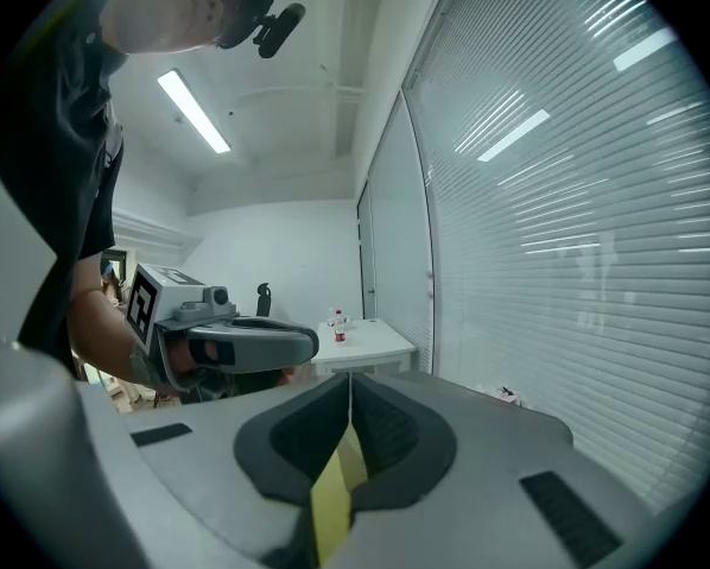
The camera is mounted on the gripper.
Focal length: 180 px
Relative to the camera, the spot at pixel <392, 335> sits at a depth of 50.6 in.
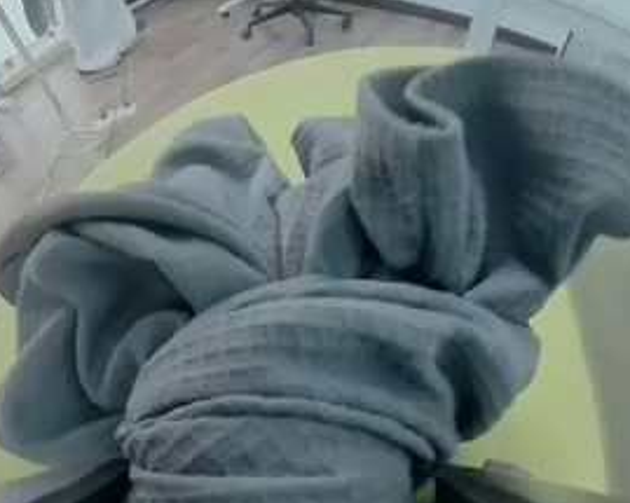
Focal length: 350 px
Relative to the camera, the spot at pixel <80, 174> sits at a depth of 53.7 in.
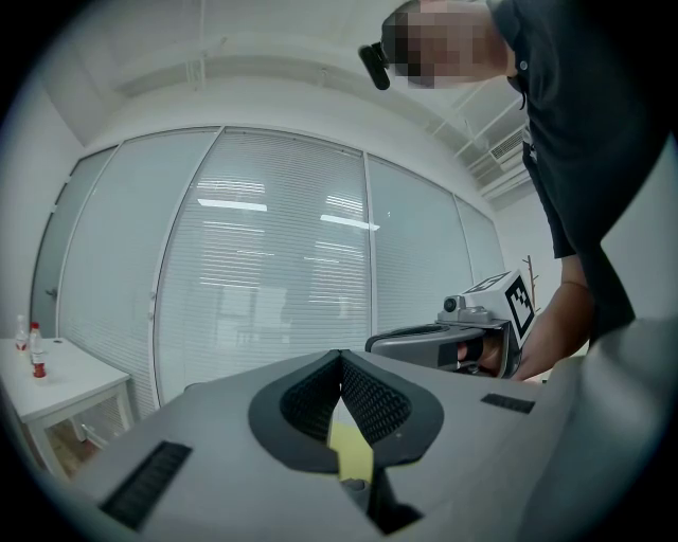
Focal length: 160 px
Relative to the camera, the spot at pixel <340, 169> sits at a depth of 38.9 in.
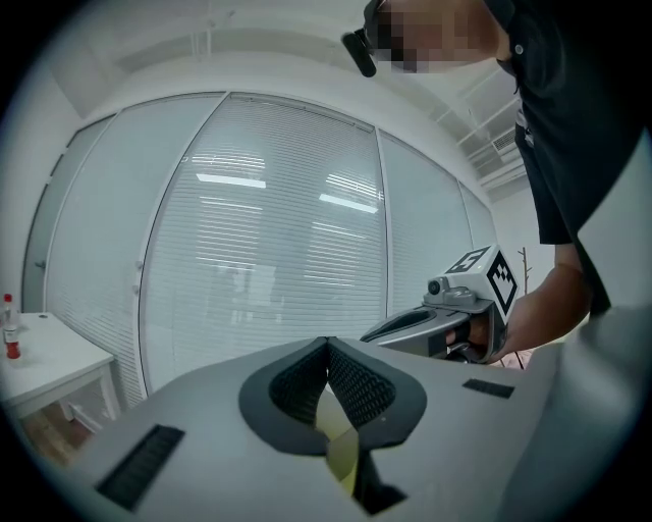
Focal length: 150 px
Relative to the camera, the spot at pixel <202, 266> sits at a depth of 19.3 in.
